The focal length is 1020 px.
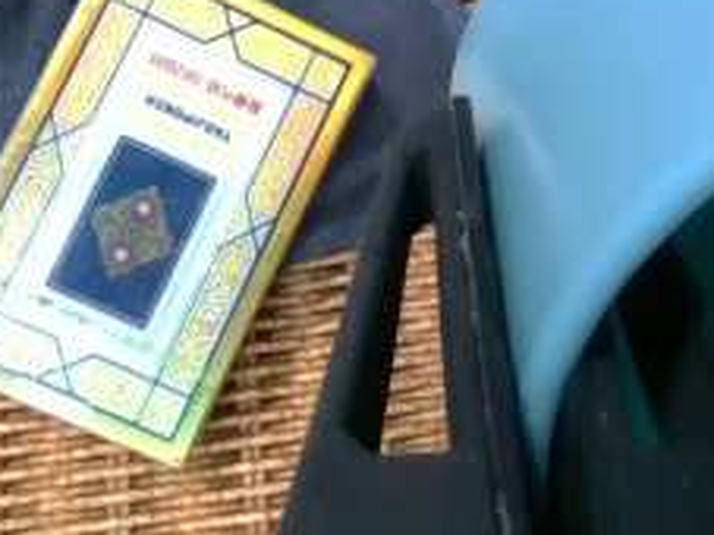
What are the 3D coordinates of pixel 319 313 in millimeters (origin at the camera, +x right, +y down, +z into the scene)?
(-8, 10, 241)

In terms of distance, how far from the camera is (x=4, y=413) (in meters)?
0.238

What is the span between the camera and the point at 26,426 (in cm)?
23.6

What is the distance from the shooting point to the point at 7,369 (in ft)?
0.691

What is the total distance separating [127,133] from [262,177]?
0.029 meters

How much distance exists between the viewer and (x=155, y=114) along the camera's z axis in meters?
0.211

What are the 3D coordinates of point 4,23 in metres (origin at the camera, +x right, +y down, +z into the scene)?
(-0.075, -0.052, 0.216)

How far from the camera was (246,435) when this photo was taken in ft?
0.774

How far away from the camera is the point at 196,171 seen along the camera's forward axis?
214 millimetres

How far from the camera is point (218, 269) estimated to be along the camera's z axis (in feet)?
0.708

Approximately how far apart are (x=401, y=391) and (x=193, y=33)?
9.3 centimetres

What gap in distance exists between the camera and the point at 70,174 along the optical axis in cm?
21.0

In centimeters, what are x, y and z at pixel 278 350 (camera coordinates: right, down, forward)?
(-1.8, 1.9, 24.0)

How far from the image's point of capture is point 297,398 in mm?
238
